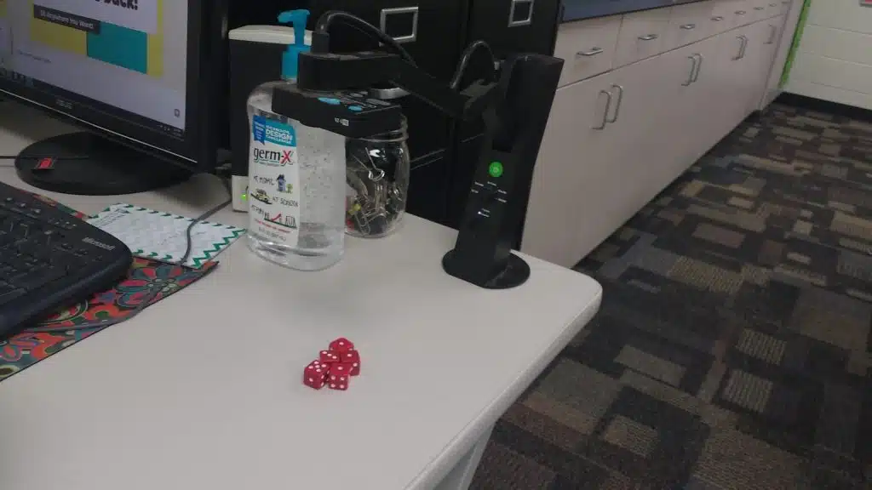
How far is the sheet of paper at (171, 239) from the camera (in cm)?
68.3
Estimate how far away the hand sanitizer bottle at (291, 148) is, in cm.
62.8
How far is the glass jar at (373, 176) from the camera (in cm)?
73.1
